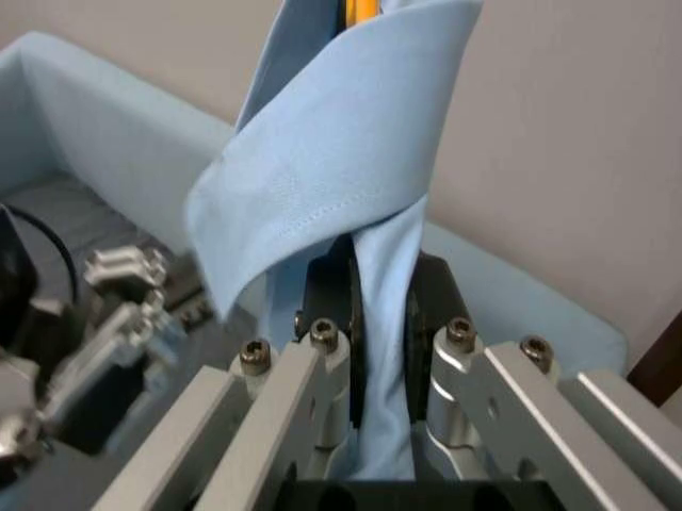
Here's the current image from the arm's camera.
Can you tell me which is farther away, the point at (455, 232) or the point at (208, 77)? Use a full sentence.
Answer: Between the point at (455, 232) and the point at (208, 77), the one lying at greater depth is the point at (208, 77).
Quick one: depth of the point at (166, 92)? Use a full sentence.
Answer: From the lens, the point at (166, 92) is about 100.9 centimeters away.
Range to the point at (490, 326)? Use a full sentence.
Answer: Relative to the camera, the point at (490, 326) sits at a depth of 63.8 centimeters.
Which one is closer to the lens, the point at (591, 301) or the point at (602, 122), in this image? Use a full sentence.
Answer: Of the two, the point at (591, 301) and the point at (602, 122), the one nearest the camera is the point at (602, 122).
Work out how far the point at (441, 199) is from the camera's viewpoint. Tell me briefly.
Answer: The depth of the point at (441, 199) is 70.9 centimeters.
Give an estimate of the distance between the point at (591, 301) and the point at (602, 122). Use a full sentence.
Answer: Measured in 3D, the distance from the point at (591, 301) to the point at (602, 122) is 24.4 centimeters.
